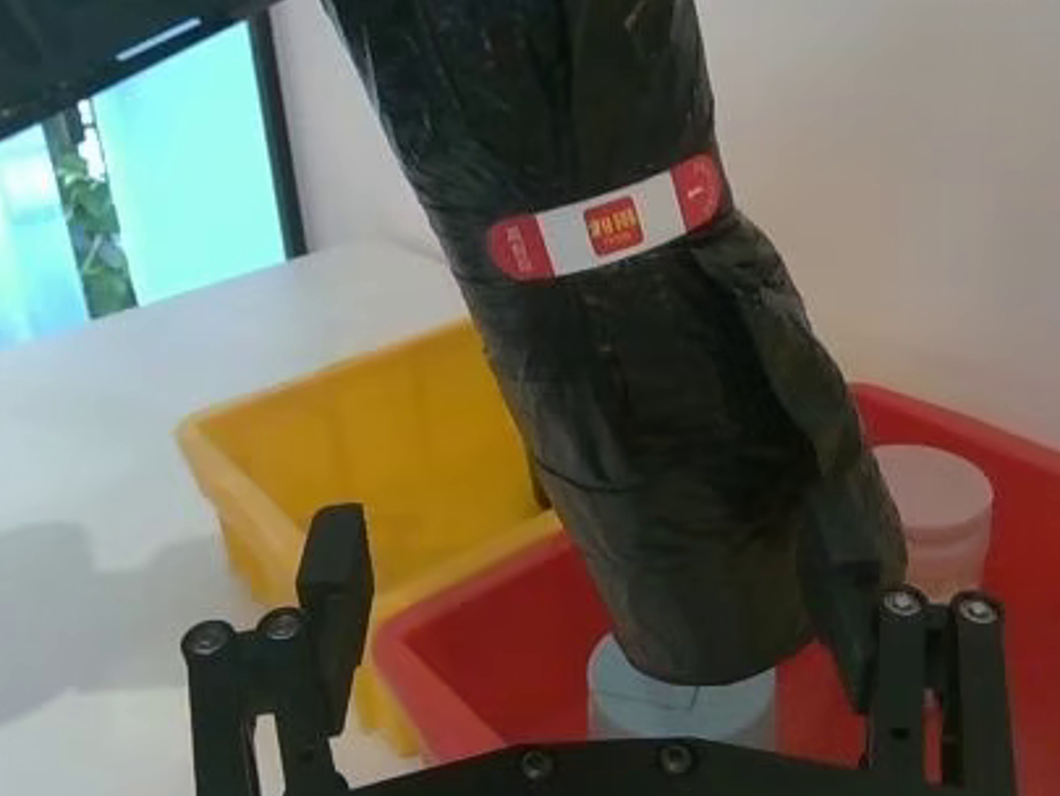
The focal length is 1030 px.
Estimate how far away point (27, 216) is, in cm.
210.1
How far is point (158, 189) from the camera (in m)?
1.351
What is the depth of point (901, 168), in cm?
46.9
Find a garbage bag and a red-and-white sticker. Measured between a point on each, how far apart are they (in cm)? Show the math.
Garbage bag: pixel (524, 35), depth ≈ 14.0 cm
Red-and-white sticker: pixel (645, 216), depth ≈ 15.6 cm
Offset in the image plane ≈ 2.9 cm
Depth offset = 15.6 - 14.0 = 1.6 cm
Straight-line distance = sqrt(offset in the image plane^2 + depth offset^2) = sqrt(2.9^2 + 1.6^2) = 3.3 cm
